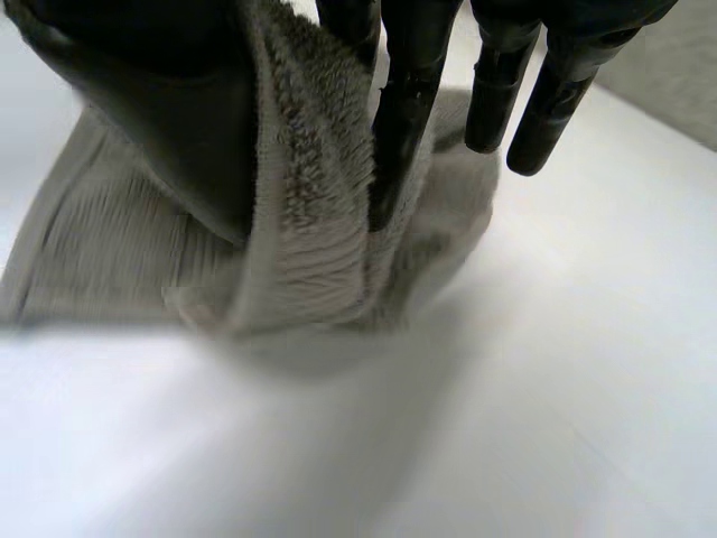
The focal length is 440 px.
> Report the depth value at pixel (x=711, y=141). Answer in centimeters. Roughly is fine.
55
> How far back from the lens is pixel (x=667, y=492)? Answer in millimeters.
264
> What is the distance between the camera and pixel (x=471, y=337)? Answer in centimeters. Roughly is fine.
30
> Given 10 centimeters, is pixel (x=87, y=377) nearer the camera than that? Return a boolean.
False
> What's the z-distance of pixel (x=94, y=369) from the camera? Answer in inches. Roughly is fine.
10
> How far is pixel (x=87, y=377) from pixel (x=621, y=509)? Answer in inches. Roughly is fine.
12
